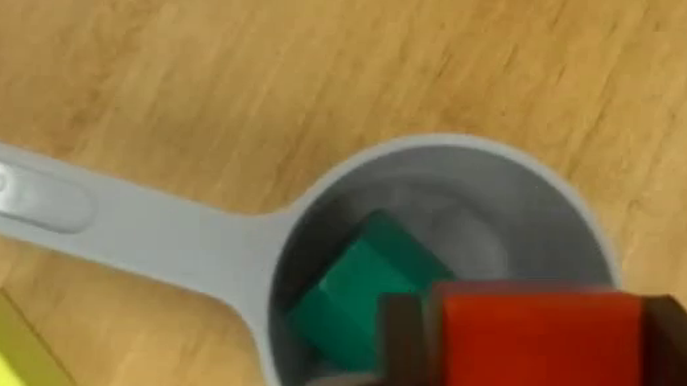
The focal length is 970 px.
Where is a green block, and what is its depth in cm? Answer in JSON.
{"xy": [385, 263], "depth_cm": 23.6}
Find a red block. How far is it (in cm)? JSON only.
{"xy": [538, 347], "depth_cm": 15.7}
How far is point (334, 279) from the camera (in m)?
0.23
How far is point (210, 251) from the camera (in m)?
0.21
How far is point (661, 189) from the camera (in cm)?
29.1
